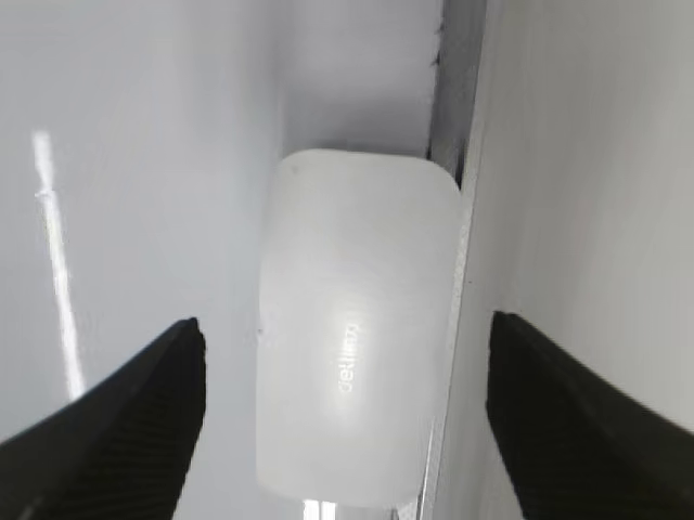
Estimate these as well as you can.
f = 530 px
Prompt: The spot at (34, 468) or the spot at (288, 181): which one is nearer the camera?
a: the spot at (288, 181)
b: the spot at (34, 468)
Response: b

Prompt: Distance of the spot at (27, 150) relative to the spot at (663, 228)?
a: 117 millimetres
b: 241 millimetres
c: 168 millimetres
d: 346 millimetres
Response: b

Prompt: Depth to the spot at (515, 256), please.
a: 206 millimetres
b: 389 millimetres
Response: a

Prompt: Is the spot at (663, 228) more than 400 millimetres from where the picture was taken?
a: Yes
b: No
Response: b

